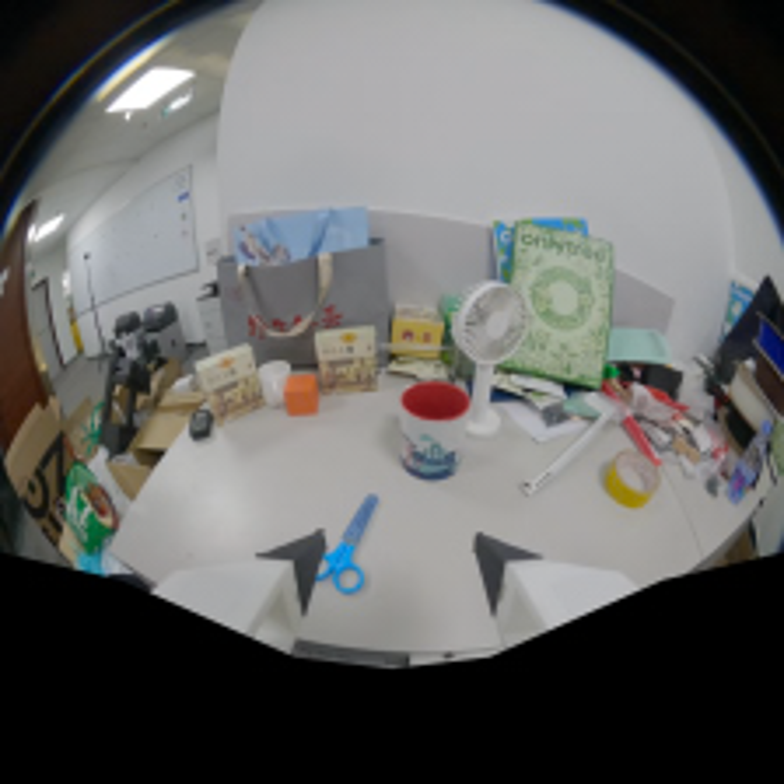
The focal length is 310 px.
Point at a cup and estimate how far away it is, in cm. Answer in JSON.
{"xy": [425, 449], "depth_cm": 33.6}
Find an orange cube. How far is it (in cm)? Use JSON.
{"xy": [299, 393], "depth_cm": 46.0}
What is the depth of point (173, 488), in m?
0.336
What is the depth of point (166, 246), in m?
2.417
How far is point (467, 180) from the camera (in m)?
0.496
